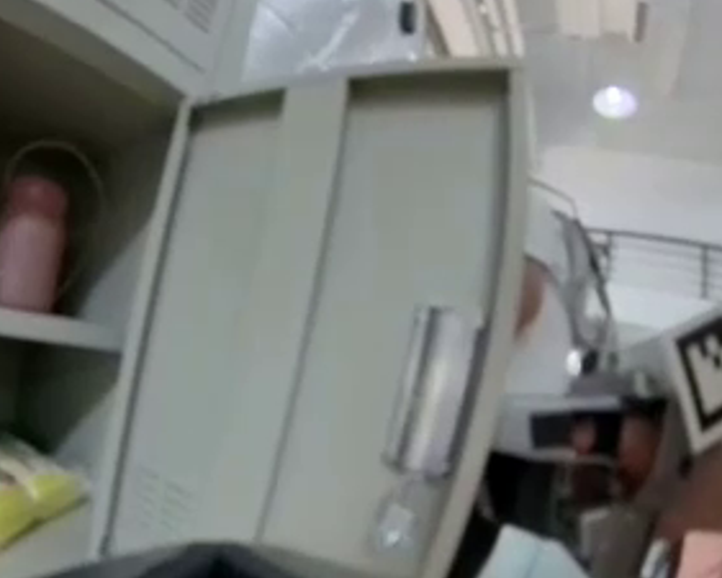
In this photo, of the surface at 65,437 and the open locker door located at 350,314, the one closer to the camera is the open locker door located at 350,314.
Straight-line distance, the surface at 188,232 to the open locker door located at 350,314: 5.7 in.
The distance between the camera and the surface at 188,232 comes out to 11.3 in.
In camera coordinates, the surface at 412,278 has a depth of 10.2 in.
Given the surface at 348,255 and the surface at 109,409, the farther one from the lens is the surface at 109,409.
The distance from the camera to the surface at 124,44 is 9.3 in.
